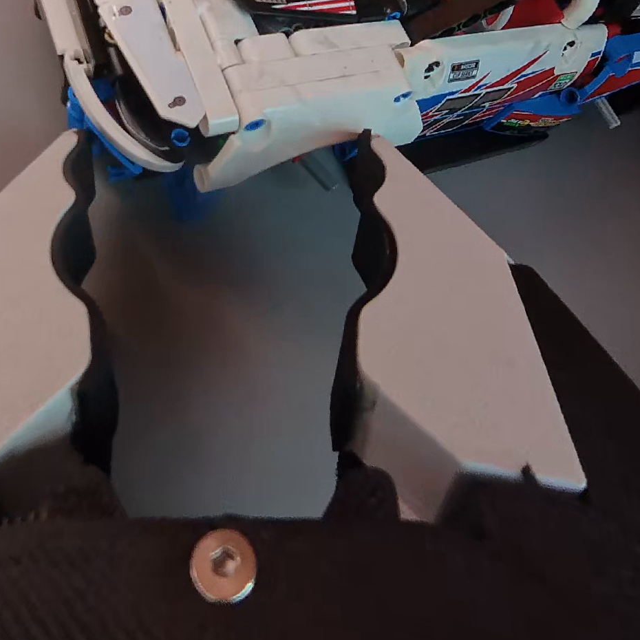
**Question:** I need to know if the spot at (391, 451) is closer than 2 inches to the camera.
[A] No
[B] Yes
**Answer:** A

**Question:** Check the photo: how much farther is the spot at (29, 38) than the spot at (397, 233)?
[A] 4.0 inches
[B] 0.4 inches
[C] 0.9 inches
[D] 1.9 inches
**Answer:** D

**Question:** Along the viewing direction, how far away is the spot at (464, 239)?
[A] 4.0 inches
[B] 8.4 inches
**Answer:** A

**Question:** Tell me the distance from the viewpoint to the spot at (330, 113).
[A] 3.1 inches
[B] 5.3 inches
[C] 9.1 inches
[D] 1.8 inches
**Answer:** B

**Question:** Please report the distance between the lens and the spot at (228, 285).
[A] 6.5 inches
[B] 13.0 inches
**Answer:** A

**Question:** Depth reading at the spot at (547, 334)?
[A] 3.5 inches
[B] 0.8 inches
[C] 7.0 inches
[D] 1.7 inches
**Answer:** A

